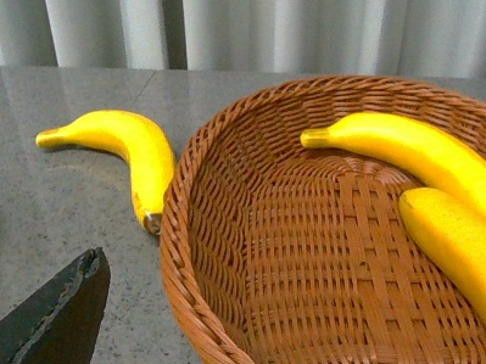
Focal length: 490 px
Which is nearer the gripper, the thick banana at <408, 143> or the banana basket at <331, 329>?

banana basket

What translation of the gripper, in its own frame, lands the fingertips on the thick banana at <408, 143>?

right by 11.4 cm / down by 11.5 cm / forward by 25.3 cm

